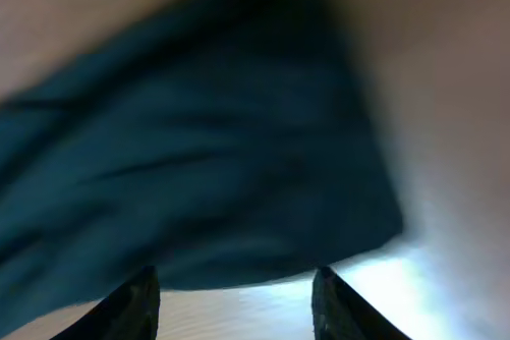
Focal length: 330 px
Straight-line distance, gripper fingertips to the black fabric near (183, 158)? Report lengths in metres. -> It measures 0.093 m.
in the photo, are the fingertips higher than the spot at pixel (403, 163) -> No.
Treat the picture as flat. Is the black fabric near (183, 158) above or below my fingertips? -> The black fabric near (183, 158) appears above the fingertips in the picture.
